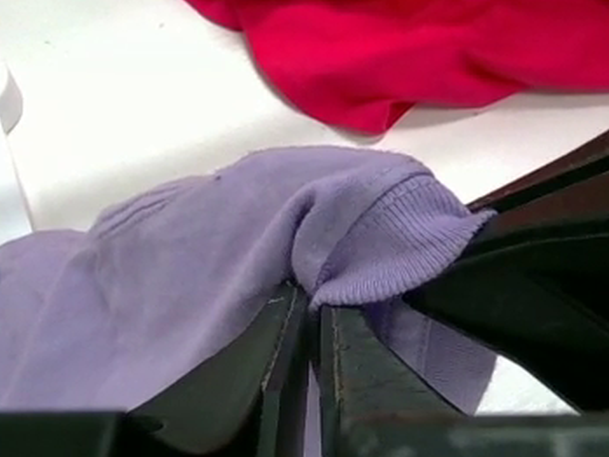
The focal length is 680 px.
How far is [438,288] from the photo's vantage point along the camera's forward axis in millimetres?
128

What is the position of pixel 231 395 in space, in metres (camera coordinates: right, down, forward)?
(-0.009, 0.021, 0.085)

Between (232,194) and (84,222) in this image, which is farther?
(84,222)

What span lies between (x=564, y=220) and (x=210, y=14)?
41.8 cm

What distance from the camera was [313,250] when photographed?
0.13 meters

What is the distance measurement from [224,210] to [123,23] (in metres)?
0.36

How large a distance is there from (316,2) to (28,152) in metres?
0.21

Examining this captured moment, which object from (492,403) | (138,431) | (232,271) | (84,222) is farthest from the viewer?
(84,222)

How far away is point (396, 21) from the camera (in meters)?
0.47

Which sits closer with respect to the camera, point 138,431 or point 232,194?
point 138,431

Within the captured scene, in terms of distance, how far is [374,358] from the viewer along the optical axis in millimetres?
97

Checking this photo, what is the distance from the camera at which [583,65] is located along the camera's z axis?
439 mm

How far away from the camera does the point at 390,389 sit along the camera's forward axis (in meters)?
0.09

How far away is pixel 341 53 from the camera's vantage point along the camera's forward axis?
0.45 meters

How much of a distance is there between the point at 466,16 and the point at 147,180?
23.8 centimetres

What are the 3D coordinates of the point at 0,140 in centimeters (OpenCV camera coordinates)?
(-17.6, -5.1, 40.4)

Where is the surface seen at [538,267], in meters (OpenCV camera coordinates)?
(0.038, 0.006, 0.108)

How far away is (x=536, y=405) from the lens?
360mm

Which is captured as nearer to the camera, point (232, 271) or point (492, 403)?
point (232, 271)

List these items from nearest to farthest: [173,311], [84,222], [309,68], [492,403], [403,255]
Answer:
1. [403,255]
2. [173,311]
3. [492,403]
4. [84,222]
5. [309,68]

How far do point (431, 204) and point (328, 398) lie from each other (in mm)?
49

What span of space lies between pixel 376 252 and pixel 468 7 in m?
0.38

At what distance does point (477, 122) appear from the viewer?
443 mm
